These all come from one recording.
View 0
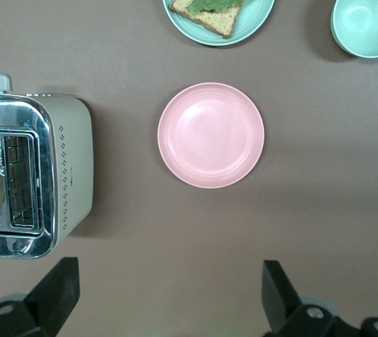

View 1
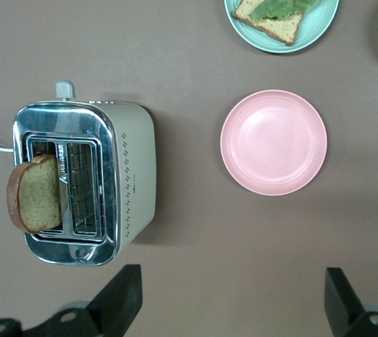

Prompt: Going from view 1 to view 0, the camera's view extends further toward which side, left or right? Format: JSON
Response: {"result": "right"}

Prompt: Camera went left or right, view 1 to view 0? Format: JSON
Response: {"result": "right"}

